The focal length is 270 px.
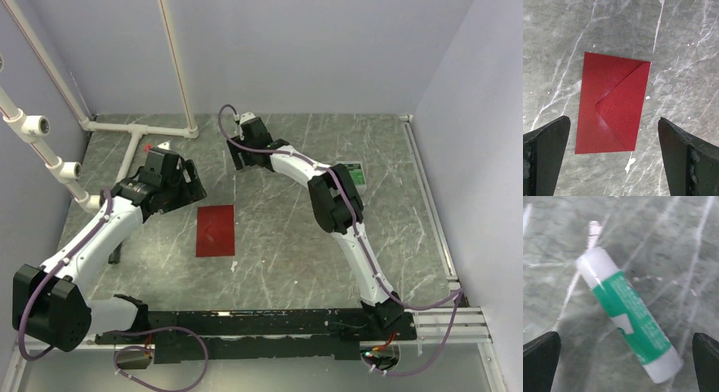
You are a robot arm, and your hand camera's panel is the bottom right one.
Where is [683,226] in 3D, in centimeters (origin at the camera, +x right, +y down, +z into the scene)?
(3.6, -3.8, 15.3)

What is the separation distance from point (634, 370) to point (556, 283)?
0.220 feet

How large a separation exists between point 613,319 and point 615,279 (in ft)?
0.071

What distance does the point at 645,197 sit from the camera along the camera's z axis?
0.154m

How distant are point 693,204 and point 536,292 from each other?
0.335 ft

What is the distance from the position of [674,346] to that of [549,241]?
9.3cm

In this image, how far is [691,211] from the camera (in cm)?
15.3

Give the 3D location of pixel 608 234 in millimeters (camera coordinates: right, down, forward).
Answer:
(-7, -33, 155)

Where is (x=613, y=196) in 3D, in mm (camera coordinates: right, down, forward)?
(-4, -55, 155)

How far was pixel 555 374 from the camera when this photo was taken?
0.512ft

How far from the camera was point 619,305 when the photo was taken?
0.458ft

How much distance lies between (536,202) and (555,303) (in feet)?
0.188

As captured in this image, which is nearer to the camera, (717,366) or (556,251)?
(717,366)

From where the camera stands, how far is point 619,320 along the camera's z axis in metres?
0.141

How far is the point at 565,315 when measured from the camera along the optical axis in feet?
0.511

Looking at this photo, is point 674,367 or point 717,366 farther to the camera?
point 674,367

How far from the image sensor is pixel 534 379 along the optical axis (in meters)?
0.114

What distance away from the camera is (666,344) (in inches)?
5.63

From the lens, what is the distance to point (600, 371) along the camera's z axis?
0.508ft

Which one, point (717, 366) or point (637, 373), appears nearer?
point (717, 366)
